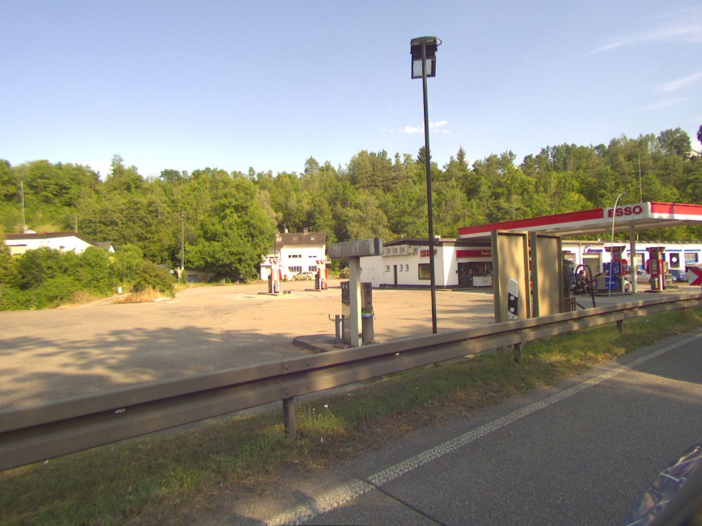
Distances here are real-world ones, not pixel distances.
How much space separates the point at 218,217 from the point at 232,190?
4.86 m

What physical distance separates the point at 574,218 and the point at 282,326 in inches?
925

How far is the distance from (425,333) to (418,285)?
94.8 feet

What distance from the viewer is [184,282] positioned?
60.3 meters

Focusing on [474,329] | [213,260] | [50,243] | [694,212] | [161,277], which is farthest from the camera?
[213,260]

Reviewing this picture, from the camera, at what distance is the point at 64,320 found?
60.7 ft

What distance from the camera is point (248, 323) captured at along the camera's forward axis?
16.1m

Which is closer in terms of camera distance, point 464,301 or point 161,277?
point 464,301

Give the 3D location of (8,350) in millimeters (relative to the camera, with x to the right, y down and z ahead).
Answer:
(-9023, 2231, 10945)

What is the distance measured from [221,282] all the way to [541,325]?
61.8 m

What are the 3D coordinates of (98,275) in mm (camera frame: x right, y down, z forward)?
(-25054, 1185, 41724)

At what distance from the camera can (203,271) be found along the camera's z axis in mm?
73747

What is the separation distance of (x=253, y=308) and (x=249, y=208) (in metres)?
50.5

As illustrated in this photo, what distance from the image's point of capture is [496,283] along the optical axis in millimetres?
7727

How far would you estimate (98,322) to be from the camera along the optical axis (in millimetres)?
17219

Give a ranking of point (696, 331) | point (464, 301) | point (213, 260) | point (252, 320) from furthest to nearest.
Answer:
point (213, 260), point (464, 301), point (252, 320), point (696, 331)

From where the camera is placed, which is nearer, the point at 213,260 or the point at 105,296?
the point at 105,296

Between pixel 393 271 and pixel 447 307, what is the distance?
23755mm

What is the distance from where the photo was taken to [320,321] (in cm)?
1643

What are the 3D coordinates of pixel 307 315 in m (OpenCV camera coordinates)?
(-1.87, 2.19, 18.65)

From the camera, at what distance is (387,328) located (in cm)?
1374

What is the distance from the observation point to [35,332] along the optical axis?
14.5 metres

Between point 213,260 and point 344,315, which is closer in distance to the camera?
point 344,315
